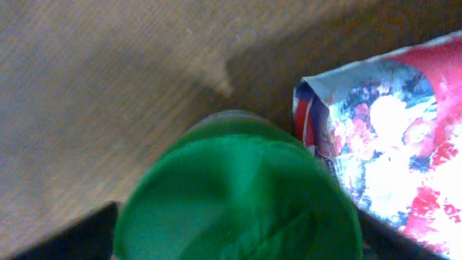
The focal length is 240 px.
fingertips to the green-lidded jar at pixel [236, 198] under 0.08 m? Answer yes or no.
yes

